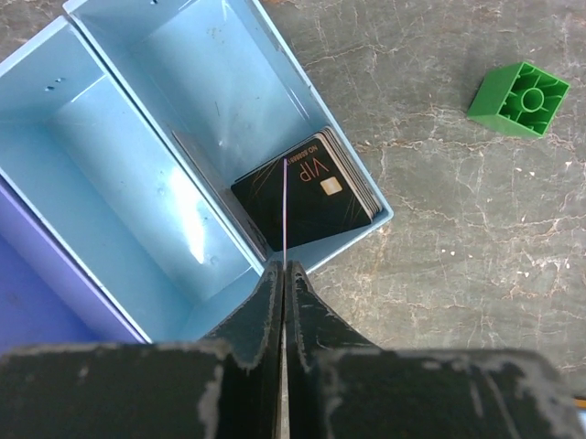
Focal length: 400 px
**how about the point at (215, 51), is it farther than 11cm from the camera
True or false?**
True.

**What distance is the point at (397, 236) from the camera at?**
~28.2cm.

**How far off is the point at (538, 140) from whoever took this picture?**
~27.2cm.

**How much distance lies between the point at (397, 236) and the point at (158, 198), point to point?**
~16.7cm.

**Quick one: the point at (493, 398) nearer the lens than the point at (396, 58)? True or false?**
True.

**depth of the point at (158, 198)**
~26.4cm.

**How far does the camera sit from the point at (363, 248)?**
~28.3cm.

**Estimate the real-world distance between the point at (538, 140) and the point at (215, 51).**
~22.5cm.

